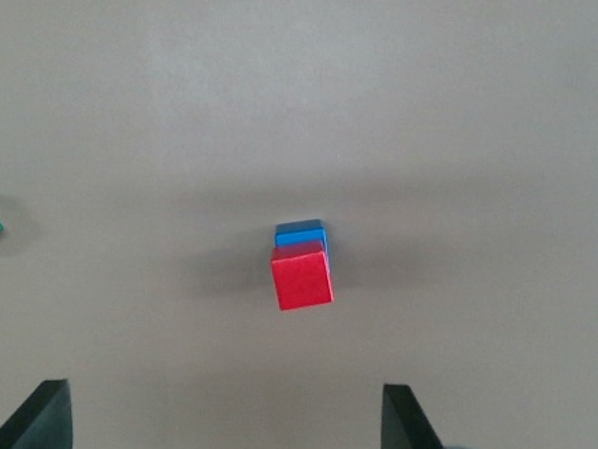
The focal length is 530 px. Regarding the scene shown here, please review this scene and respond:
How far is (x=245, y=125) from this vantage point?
545mm

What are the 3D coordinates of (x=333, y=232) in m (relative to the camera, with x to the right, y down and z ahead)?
(0.036, 0.008, 0.570)

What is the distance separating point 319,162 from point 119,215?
0.222 meters

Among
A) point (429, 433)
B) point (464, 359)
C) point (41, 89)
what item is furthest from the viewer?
point (464, 359)

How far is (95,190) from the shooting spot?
555 mm

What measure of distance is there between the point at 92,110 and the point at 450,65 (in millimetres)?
372

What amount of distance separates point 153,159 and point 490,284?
15.12 inches

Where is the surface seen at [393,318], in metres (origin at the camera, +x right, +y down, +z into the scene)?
(0.102, 0.102, 0.591)

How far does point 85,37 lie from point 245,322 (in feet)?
1.136

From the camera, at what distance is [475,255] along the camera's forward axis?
1.897 feet

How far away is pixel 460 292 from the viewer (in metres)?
0.586

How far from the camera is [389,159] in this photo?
1.823ft

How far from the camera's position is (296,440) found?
61.9 centimetres

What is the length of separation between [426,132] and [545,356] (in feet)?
0.928

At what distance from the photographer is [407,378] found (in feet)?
1.988

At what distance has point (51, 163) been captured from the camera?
548 millimetres

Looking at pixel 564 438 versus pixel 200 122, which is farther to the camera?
pixel 564 438

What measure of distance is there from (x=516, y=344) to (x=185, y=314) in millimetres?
366

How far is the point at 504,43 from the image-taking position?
0.534 meters

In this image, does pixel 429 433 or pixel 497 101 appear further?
pixel 497 101

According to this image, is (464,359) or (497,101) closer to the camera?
(497,101)

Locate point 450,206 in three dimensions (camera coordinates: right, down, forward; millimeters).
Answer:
(159, -20, 567)

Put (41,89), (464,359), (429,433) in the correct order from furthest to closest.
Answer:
(464,359)
(41,89)
(429,433)
